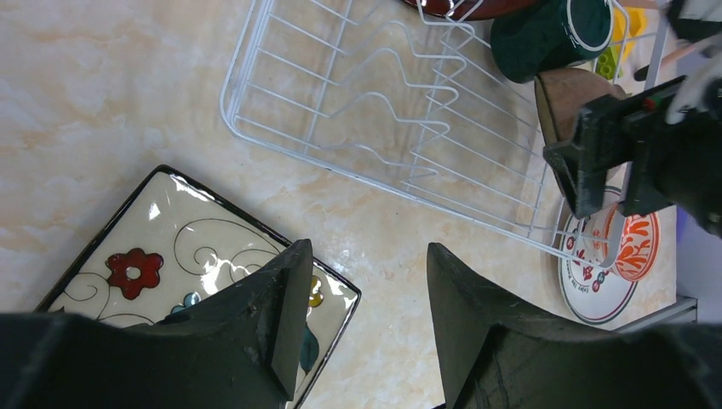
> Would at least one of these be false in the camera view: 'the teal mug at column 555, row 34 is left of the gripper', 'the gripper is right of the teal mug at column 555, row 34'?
yes
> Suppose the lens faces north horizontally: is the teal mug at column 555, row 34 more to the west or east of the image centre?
east
